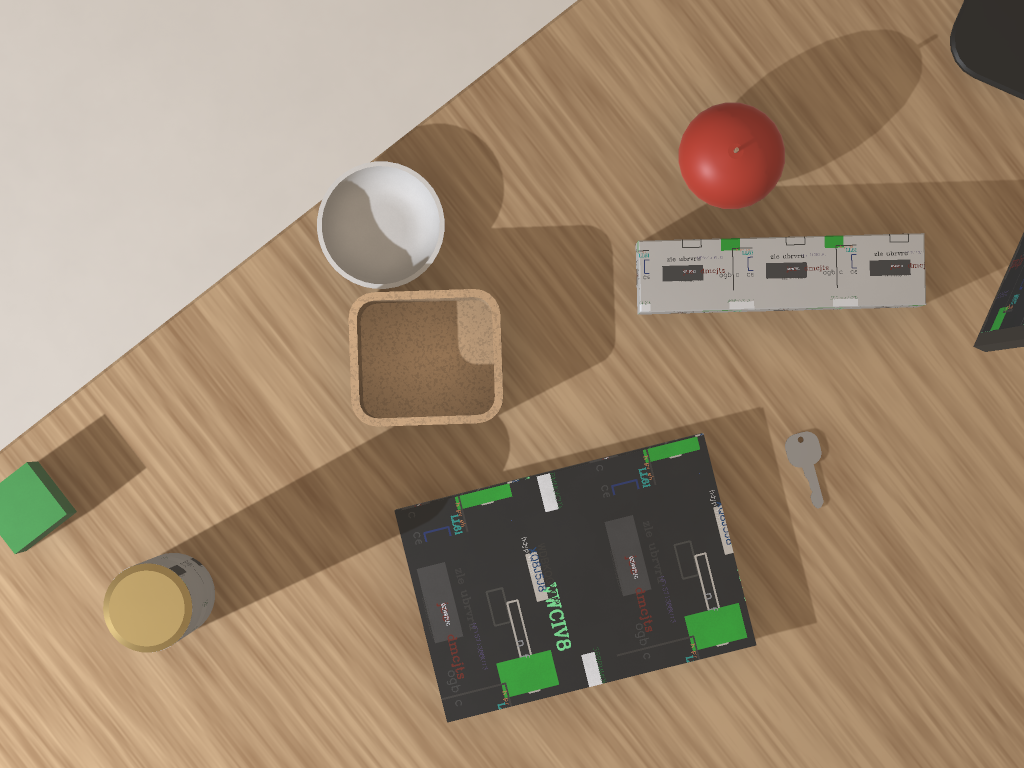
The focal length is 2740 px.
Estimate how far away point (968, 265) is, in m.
1.764
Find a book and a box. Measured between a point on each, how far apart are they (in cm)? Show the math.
Book: pixel (575, 577), depth: about 173.8 cm
Box: pixel (780, 273), depth: about 172.5 cm
Offset in the image plane: about 23.1 cm
Depth offset = 173.8 - 172.5 = 1.3 cm
Total distance = sqrt(offset in the image plane^2 + depth offset^2) = sqrt(23.1^2 + 1.3^2) = 23.1 cm
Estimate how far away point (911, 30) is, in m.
1.766
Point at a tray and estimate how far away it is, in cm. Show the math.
Pixel: (425, 357)
Edges: (350, 360), (501, 355)
Apparent span = sqrt((501 - 350)^2 + (360 - 355)^2) = 151 px
Real span: about 9.4 cm
Depth = focal length * real span / apparent span = 2740 * 9.4 / 151 = 170.6 cm
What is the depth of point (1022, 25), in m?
1.756
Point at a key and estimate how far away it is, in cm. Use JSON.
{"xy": [806, 460], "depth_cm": 175.9}
